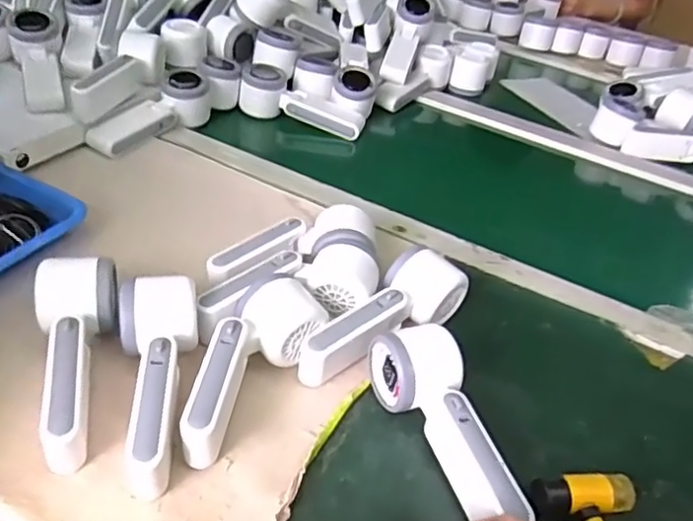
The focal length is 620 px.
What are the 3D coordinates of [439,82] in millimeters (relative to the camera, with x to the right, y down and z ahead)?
(145, -278, 977)

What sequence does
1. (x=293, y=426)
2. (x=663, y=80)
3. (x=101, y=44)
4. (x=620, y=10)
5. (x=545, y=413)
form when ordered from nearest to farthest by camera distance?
(x=293, y=426)
(x=545, y=413)
(x=101, y=44)
(x=663, y=80)
(x=620, y=10)

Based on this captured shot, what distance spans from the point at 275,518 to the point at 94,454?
0.13m

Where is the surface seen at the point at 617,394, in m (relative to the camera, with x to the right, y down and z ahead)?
(0.225, 0.111, 0.518)

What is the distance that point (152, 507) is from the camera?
0.38 meters

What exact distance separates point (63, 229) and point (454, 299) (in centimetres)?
35.1

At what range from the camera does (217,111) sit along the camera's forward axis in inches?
31.72

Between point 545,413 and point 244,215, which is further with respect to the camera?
point 244,215

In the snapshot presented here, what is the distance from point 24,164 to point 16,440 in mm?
338

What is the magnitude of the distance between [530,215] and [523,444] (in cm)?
61.0

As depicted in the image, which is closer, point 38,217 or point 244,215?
point 38,217

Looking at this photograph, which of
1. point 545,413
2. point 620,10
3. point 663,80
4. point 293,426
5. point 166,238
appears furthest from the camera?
point 620,10

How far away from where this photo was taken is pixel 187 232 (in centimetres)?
63.9

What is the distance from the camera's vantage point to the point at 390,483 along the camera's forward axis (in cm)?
41.9

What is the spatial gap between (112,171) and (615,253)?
2.489 feet

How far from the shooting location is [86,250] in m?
0.58

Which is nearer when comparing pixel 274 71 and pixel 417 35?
pixel 274 71

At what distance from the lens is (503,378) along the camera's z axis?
52.0cm

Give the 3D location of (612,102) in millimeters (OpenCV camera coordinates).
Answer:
(376, -224, 889)

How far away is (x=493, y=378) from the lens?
0.52 m

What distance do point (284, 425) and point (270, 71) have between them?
53.3cm

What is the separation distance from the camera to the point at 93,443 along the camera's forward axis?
1.345 ft

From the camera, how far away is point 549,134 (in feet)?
3.18
